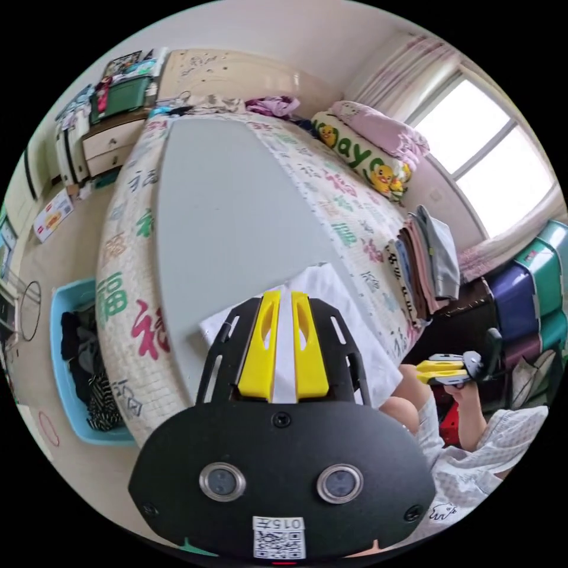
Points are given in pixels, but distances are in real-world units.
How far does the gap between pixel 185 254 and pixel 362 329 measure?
0.424 meters

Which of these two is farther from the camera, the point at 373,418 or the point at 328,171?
the point at 328,171

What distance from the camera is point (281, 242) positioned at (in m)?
0.395

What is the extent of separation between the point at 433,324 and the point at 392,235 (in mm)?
682

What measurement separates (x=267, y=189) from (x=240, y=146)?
13.14 inches

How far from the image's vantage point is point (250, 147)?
56.1 centimetres

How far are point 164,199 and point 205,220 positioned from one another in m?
0.138

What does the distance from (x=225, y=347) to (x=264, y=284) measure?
0.837 feet

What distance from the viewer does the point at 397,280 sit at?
589 mm

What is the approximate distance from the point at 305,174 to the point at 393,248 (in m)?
0.497

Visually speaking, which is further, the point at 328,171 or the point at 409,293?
the point at 328,171

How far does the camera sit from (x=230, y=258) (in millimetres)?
321

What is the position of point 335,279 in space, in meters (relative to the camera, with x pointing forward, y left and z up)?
(0.403, -0.123, 0.023)

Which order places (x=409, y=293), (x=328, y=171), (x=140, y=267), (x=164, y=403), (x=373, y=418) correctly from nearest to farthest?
(x=373, y=418) < (x=164, y=403) < (x=140, y=267) < (x=409, y=293) < (x=328, y=171)

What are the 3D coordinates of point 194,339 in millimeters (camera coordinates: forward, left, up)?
(237, 149, -82)

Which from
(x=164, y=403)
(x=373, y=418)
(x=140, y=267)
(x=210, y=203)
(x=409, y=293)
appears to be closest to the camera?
(x=373, y=418)

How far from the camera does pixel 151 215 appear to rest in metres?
0.297

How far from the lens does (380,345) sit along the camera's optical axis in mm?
371

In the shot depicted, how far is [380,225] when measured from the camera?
2.370 ft

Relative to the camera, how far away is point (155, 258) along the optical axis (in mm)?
266

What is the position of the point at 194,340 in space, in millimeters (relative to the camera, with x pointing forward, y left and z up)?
(236, 149, -84)

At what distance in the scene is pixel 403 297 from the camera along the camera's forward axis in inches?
22.32
